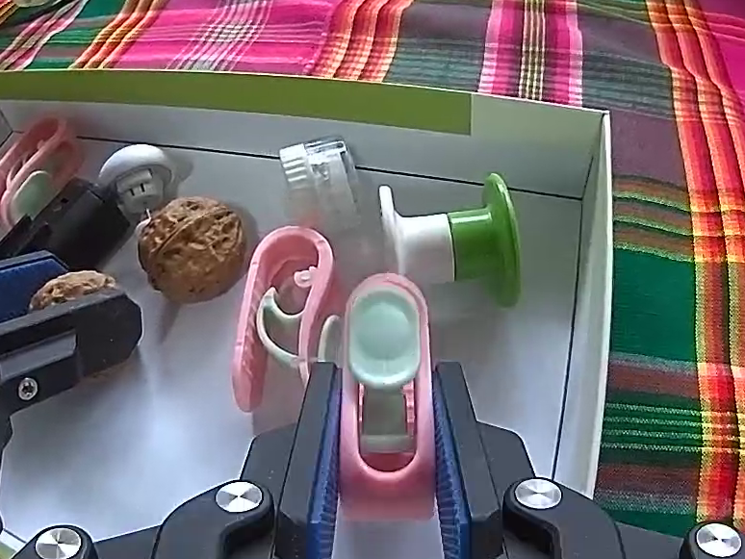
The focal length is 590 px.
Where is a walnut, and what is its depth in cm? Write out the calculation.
Pixel: (192, 245)
Endpoints: (141, 263), (245, 234)
Size in the image = sqrt((245 - 141)**2 + (263 - 234)**2) = 108 px
True size ~ 3.0 cm
Depth = focal length * true size / size in the image = 590 * 3.0 / 108 = 16.4 cm
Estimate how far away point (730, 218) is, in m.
0.17
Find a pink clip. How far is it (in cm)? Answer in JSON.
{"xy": [43, 159], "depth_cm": 18.9}
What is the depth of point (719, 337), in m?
0.14
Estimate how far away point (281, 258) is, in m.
0.15
